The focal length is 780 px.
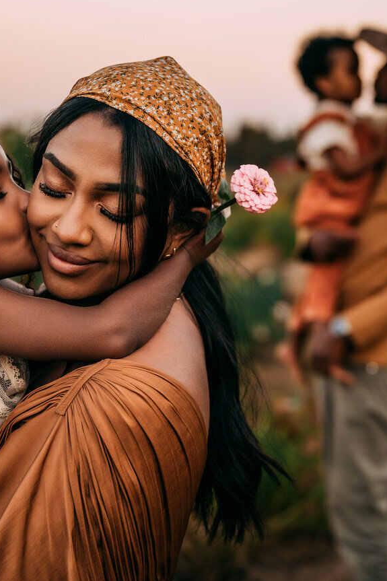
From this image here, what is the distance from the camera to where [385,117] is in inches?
354

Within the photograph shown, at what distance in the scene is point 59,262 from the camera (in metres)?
1.58

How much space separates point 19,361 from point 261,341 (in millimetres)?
6139

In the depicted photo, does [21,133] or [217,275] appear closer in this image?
[217,275]

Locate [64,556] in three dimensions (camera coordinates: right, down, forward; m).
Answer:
(-0.21, 0.44, 1.30)

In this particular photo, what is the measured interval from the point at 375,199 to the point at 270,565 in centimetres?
222

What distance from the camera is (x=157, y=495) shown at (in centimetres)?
139

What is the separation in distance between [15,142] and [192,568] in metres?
2.44

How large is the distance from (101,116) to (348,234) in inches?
82.5

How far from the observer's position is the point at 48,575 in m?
1.30

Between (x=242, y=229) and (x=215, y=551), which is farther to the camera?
(x=242, y=229)

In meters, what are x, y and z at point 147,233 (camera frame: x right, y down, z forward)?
(-0.09, -0.11, 1.57)

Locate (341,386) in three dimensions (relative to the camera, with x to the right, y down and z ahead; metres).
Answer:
(0.65, 0.42, 3.48)

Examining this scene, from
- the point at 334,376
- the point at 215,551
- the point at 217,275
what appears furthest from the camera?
the point at 215,551

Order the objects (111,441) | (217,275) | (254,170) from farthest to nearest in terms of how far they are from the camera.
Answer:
(217,275)
(254,170)
(111,441)

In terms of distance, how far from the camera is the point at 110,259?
1.56 m

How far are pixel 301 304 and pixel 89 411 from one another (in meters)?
2.47

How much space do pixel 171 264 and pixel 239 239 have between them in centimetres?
875

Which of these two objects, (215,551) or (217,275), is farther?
(215,551)

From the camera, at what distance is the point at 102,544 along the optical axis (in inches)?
52.4

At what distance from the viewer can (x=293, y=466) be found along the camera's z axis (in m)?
4.76

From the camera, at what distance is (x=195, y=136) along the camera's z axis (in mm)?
1585

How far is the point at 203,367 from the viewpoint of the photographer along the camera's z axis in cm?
158
